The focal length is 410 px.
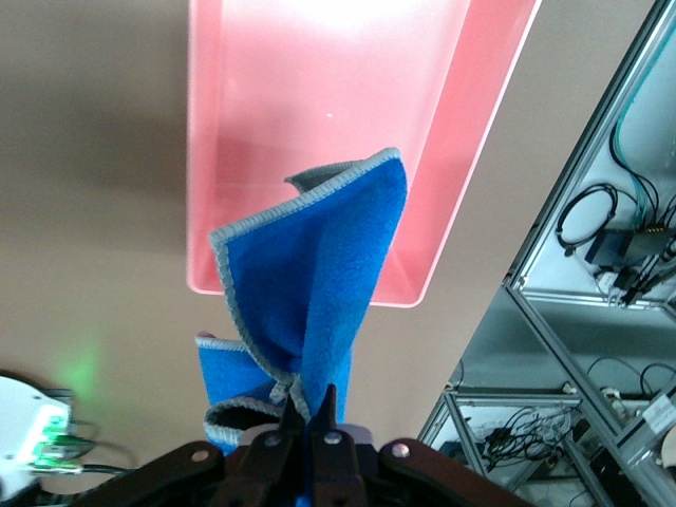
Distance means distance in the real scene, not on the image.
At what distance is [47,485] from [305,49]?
0.83 m

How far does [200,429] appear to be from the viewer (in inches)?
26.82

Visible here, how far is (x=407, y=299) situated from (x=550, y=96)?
27.0 centimetres

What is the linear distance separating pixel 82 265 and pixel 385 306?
1.265 feet

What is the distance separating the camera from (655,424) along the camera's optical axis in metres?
1.05

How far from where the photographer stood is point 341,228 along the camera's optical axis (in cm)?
14.5

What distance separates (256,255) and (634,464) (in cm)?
136.0

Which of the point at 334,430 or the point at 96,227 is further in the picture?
the point at 96,227

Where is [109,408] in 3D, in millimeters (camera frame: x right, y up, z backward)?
(-356, -236, -623)

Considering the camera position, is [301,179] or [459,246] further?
[459,246]

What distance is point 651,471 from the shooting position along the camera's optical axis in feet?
3.43

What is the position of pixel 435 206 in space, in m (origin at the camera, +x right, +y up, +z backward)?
(0.099, 0.050, -0.424)

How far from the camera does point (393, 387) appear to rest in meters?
0.69

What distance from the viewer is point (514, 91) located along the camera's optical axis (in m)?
0.43

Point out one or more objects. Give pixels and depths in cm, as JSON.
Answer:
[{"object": "cloth", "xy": [317, 306], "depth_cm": 14.3}]

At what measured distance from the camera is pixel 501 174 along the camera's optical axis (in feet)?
1.59

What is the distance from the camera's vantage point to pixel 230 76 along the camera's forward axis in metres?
0.38

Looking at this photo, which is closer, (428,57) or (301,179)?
(301,179)
